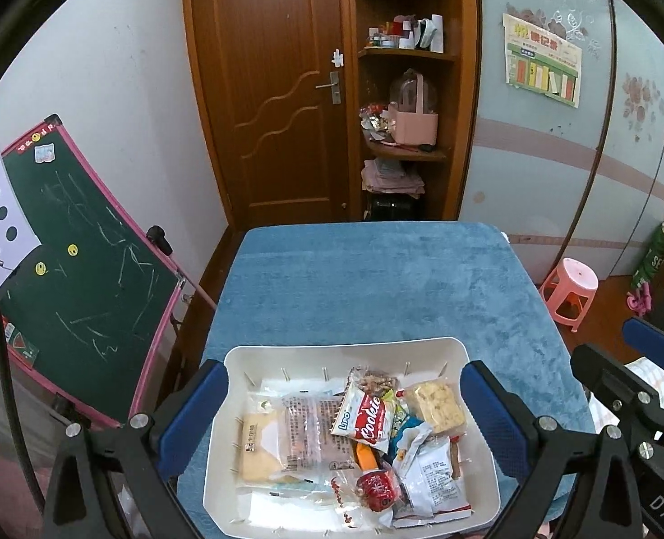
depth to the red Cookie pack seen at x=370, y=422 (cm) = 26.9
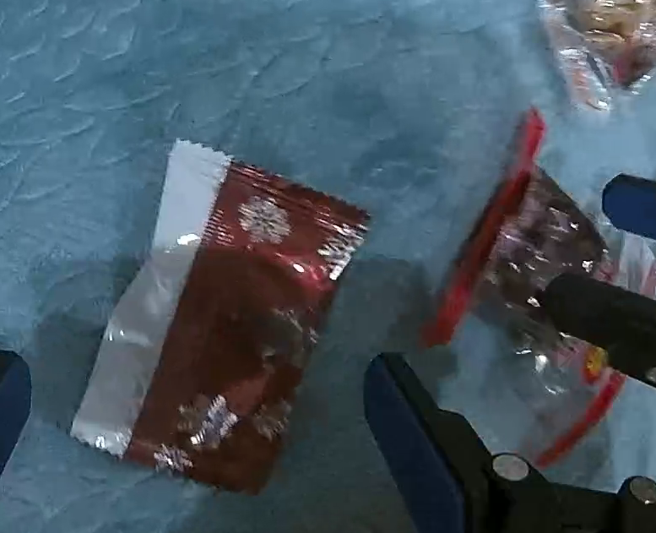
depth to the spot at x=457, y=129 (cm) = 14.7
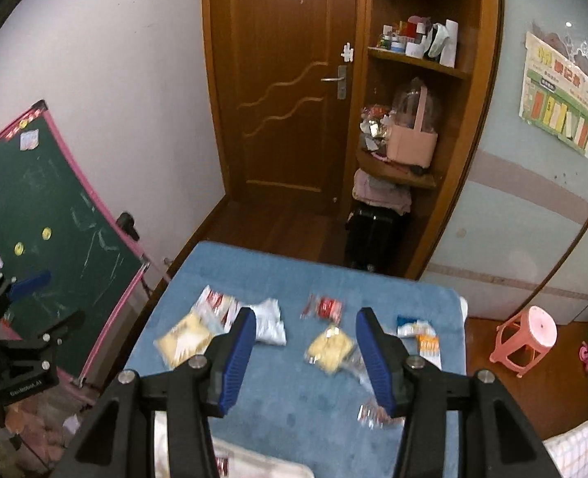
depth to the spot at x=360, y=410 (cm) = 33.2
